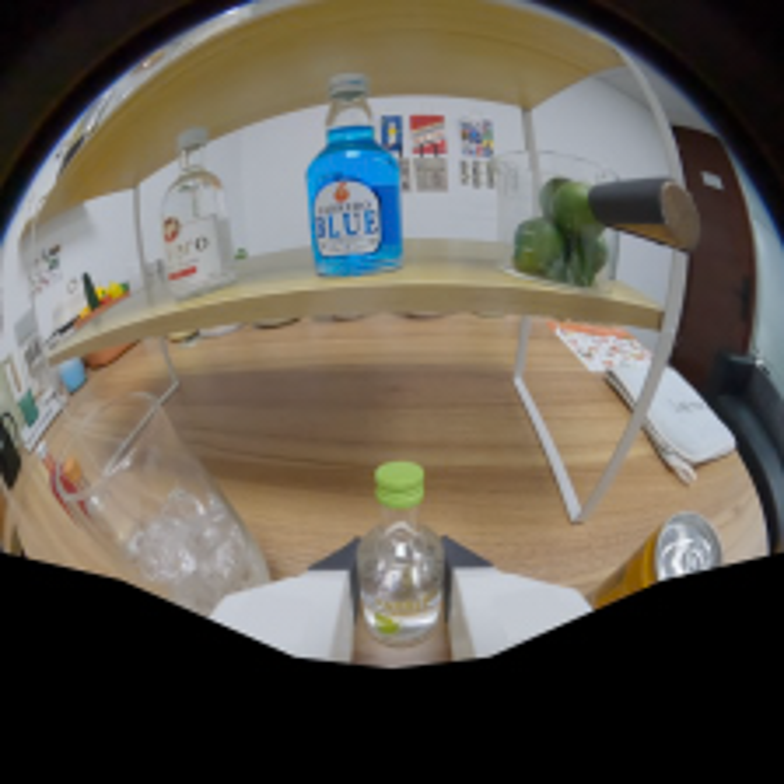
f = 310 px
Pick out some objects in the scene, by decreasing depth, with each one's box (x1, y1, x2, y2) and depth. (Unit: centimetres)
orange patterned paper: [550, 322, 651, 371], 41.7 cm
wooden shelf: [49, 238, 662, 364], 11.2 cm
clear glass bottle: [161, 126, 234, 298], 10.0 cm
green lime: [514, 217, 564, 276], 9.8 cm
clear glass bottle: [308, 74, 402, 276], 9.6 cm
clear glass container: [494, 150, 620, 290], 9.3 cm
green lime: [539, 178, 567, 220], 8.5 cm
green lime: [553, 182, 602, 234], 8.3 cm

